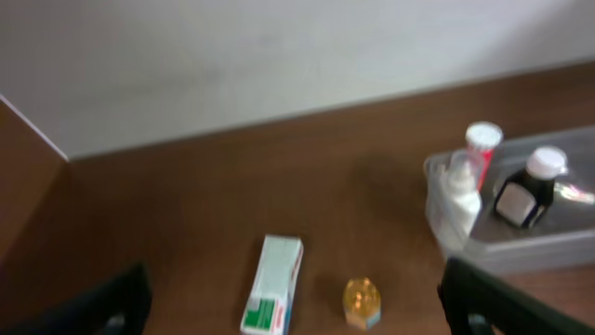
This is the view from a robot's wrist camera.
Would nudging the small bottle at pixel (523, 201) a little to the left in the camera's view make the gap between the small bottle at pixel (523, 201) and the gripper smaller or larger?
Answer:
smaller
After spinning the image half a turn, is the small bottle at pixel (523, 201) on the right-hand side?
Answer:
no
